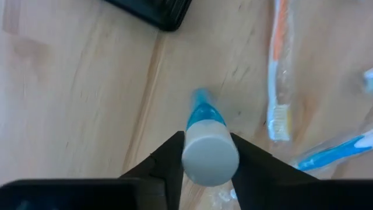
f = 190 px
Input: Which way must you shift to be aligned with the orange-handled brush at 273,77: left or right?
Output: right
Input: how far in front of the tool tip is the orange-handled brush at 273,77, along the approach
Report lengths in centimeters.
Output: 5.0
